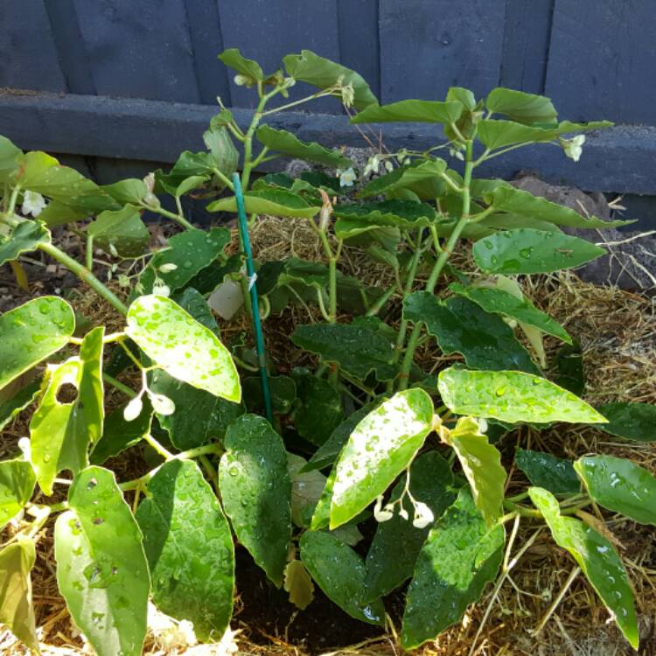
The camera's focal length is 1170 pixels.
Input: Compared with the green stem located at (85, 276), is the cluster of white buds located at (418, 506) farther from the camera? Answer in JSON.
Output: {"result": false}
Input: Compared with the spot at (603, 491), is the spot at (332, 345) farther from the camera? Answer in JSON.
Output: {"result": true}
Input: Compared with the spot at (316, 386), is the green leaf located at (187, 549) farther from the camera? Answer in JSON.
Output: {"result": false}
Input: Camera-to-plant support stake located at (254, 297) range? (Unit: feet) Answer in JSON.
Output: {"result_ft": 4.7}
